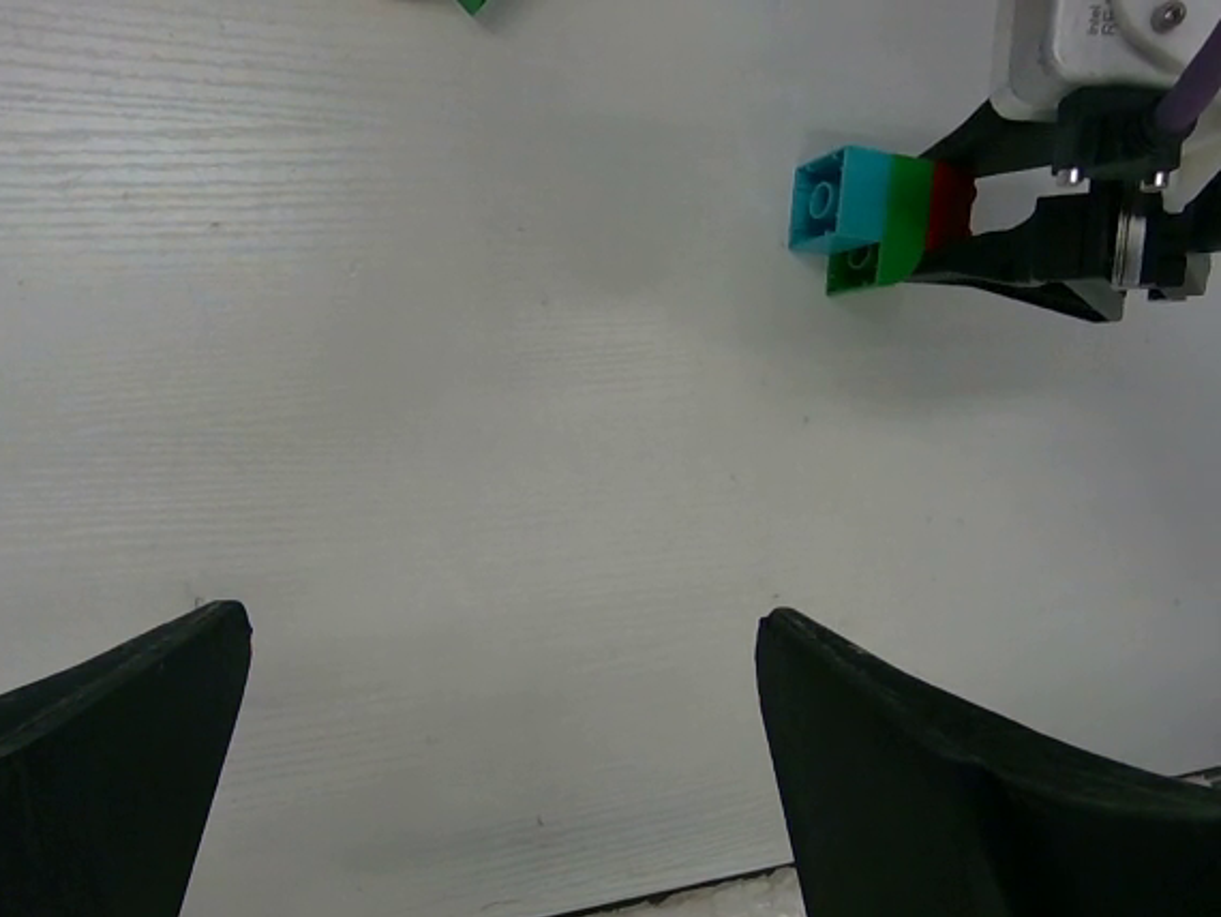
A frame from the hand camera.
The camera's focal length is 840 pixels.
Does the green lego @ (875, 266) lie within pixel columns width / 2 to width? Answer: yes
If the image were rotated by four quarter turns, would the glossy square teal brick @ (838, 187) sit on the right or left? Answer: right
